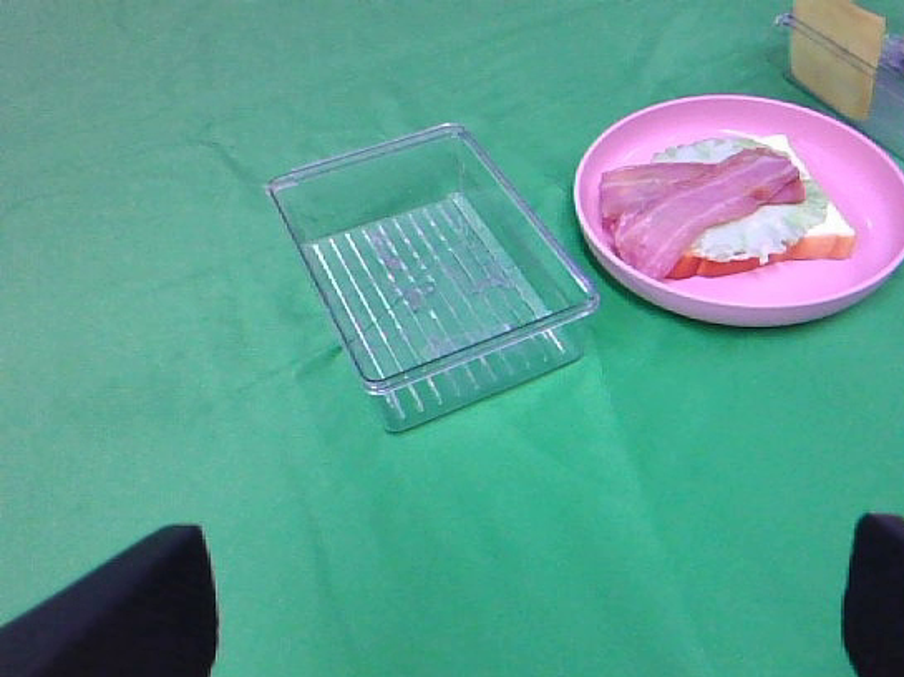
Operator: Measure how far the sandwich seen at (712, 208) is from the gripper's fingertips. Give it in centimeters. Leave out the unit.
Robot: 42.1
